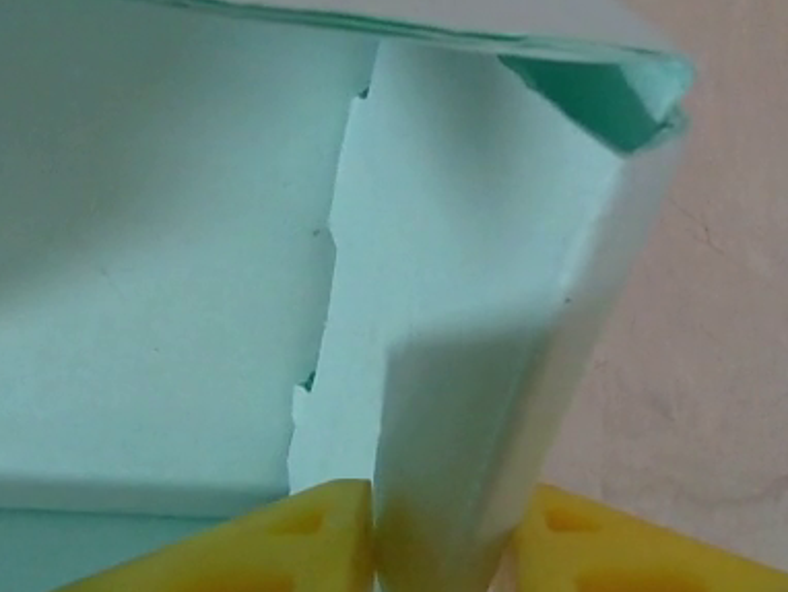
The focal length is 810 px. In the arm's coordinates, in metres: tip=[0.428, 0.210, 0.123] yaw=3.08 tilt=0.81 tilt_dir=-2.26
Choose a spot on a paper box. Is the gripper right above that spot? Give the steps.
Paper box: at (471, 341)
Going straight down, the gripper lands at: (432, 523)
Offset right in the picture: about -0.001 m
Offset up in the picture: about 0.021 m
Picture right, in the arm's axes = (cos(yaw), sin(yaw)) = (cos(3.08), sin(3.08)) = (-0.998, 0.062)
Picture up, in the arm's axes = (-sin(yaw), cos(yaw)) = (-0.062, -0.998)
Move = offset right * picture right + offset up * picture up = -0.001 * (-0.998, 0.062) + 0.021 * (-0.062, -0.998) = (0.000, -0.021) m
Goal = tip + move = (0.428, 0.210) + (0.000, -0.021) = (0.428, 0.189) m
Length of the move = sqrt(0.000^2 + (-0.021)^2) = 0.021 m
Lined up (within 0.02 m)? 0.021 >= 0.02, so no
